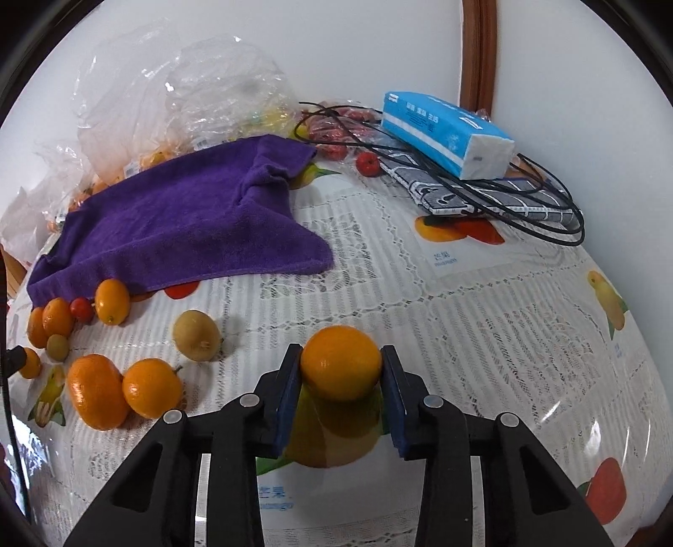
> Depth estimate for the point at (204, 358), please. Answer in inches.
4.7 in
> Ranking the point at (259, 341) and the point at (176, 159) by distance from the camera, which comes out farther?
the point at (176, 159)
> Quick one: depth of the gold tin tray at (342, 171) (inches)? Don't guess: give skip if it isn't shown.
skip
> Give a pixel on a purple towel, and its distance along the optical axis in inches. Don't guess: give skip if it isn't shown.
(180, 227), 5.8 in
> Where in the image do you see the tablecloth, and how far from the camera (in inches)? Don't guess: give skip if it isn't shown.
(483, 336), 5.1 in
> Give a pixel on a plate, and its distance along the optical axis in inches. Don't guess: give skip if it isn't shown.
skip
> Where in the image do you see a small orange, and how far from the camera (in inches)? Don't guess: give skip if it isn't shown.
(340, 361), 3.8 in
